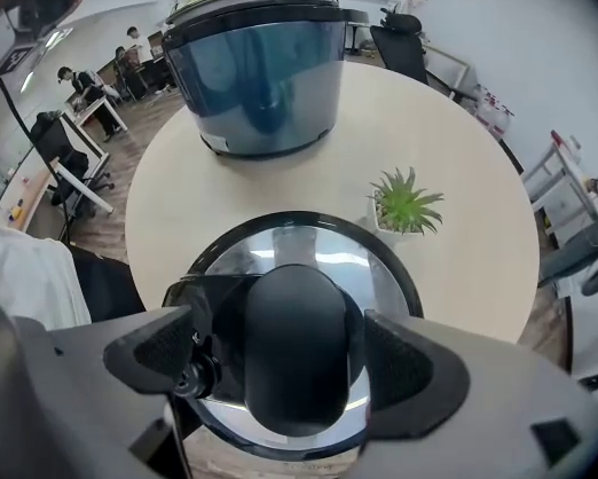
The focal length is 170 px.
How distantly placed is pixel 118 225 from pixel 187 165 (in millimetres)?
1617

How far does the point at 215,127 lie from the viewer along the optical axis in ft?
0.601

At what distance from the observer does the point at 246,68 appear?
0.116 m

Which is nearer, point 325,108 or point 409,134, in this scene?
point 325,108

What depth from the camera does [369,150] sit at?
268 millimetres

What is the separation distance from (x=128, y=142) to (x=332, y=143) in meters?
3.231

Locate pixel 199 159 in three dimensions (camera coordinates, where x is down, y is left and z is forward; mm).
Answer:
(-147, 181, 266)

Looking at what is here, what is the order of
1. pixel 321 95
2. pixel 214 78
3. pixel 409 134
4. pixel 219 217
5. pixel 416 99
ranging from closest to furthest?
pixel 214 78, pixel 321 95, pixel 219 217, pixel 409 134, pixel 416 99

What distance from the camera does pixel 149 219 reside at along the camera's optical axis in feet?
0.724

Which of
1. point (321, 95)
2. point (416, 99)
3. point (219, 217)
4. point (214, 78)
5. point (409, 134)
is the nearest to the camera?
point (214, 78)

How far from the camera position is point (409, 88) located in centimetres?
41.1

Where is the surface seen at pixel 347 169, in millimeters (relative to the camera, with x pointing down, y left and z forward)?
(-106, -76, 250)

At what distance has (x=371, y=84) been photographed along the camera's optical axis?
1.318ft

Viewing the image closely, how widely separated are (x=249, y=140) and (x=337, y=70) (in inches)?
5.78

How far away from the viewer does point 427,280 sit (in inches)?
7.05

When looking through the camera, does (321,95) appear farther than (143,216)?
No

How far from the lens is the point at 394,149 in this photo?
0.891 feet

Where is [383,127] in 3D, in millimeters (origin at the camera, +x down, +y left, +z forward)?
(-222, -177, 298)

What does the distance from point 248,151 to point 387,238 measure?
210 millimetres

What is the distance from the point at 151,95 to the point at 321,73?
559.4 cm

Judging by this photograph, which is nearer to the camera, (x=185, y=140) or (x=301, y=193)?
(x=301, y=193)

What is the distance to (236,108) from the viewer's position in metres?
0.157

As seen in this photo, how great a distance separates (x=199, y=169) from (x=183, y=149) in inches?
3.71
